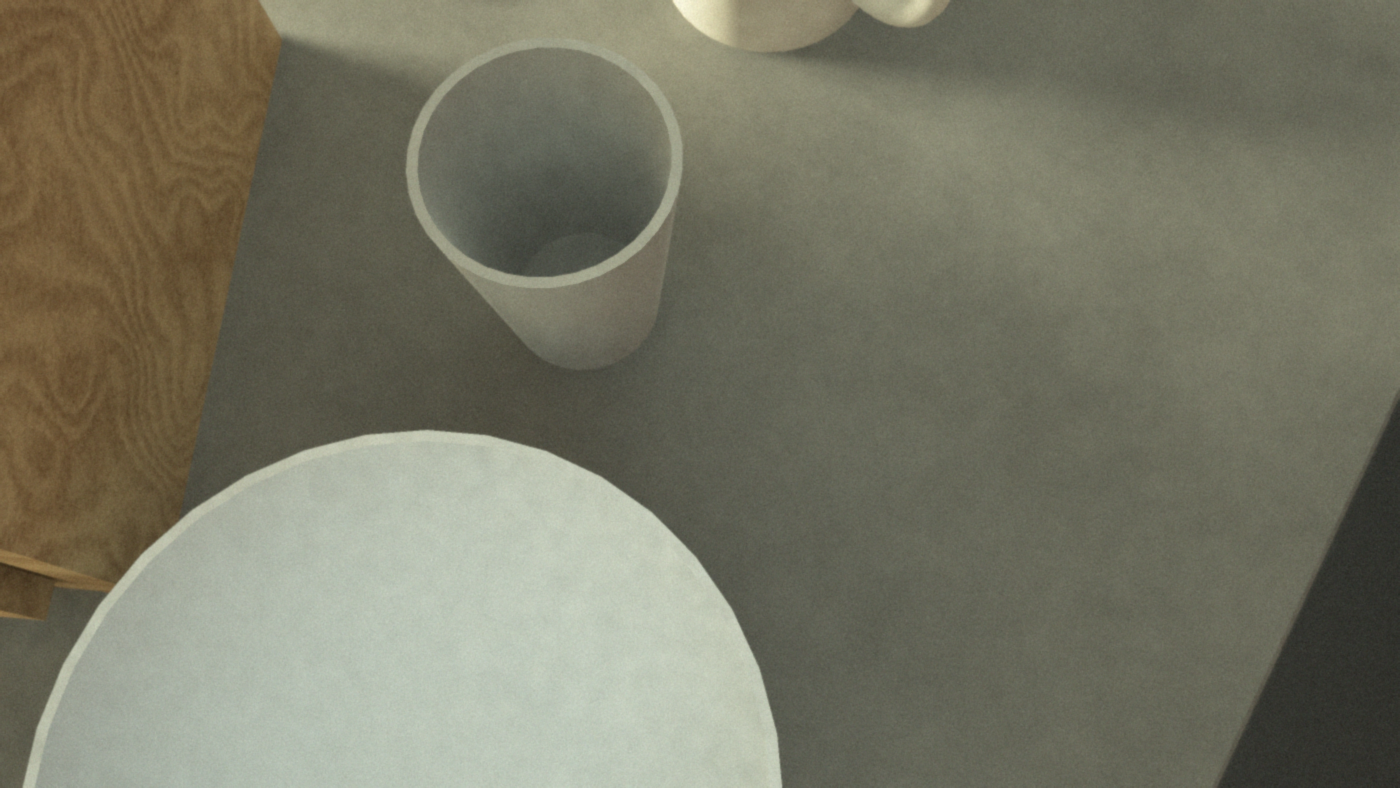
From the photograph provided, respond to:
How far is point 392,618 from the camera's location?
387 millimetres

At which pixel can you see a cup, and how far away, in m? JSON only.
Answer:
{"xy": [553, 192], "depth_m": 0.404}

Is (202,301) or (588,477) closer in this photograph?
(588,477)

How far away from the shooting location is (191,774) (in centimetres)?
36.1

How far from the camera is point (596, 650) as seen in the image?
0.381m

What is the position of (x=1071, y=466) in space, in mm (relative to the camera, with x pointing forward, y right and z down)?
(408, 121, 24)

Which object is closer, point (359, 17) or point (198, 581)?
point (198, 581)

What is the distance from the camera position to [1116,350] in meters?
0.419

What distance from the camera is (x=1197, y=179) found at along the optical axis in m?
0.437

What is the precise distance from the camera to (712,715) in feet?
1.157

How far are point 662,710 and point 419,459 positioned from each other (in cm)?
10.3

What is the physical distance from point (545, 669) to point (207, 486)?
12.8 centimetres

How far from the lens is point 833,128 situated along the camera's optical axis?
444mm

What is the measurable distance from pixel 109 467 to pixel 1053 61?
34.1 cm

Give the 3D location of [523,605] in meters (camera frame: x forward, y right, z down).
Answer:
(0.386, -0.054, 0.065)

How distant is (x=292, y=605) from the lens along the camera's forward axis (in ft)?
1.229

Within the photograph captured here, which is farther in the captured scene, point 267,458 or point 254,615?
point 267,458

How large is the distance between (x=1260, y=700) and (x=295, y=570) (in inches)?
36.40
